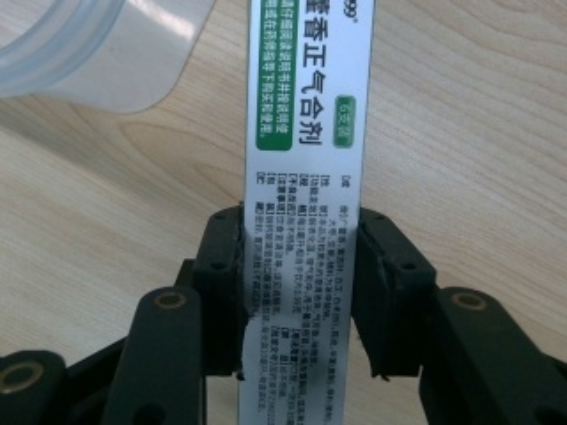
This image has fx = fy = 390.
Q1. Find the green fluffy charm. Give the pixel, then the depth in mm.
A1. no green fluffy charm in this image

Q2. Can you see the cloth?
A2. no

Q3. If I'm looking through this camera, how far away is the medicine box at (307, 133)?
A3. about 89 mm

